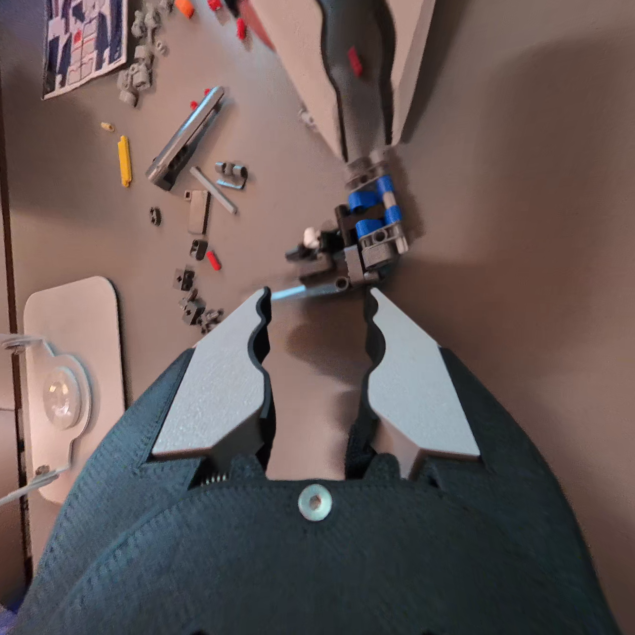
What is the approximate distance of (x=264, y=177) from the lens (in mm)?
182

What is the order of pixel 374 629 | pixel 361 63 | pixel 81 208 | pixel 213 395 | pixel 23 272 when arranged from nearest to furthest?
pixel 374 629 < pixel 213 395 < pixel 361 63 < pixel 81 208 < pixel 23 272

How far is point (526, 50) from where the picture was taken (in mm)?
125

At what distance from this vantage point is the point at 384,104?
0.391ft

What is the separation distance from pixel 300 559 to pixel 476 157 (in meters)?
0.170

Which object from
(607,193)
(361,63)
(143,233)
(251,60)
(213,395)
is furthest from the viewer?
(143,233)

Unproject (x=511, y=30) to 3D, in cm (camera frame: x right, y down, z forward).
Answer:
(9.2, -13.7, 12.7)

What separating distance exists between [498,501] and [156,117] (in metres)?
0.315

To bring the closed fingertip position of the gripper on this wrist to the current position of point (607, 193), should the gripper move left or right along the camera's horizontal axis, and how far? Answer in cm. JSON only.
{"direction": "right", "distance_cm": 12.4}

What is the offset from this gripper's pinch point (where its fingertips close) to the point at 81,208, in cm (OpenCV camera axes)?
(-23.6, -9.3, 11.5)

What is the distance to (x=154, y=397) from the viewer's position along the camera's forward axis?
7.4cm

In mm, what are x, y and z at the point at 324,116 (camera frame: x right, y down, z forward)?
(3, -90, 119)

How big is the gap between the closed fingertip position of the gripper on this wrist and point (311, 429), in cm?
8.9

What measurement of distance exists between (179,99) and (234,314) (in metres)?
0.214

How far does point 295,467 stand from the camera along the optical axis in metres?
0.175

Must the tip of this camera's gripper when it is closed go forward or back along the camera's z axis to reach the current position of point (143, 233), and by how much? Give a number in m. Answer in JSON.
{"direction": "forward", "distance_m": 0.079}

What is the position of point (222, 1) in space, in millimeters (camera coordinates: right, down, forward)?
(-69, -230, 194)

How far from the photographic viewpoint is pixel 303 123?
169mm

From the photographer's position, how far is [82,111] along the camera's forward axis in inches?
10.36

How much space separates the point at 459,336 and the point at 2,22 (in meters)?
0.616

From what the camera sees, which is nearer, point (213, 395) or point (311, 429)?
point (213, 395)

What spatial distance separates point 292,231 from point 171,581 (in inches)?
6.50

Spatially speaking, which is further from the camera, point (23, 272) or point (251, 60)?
point (23, 272)

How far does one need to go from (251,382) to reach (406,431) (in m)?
0.044

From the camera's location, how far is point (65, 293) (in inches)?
10.75

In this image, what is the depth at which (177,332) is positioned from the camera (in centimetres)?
21.6
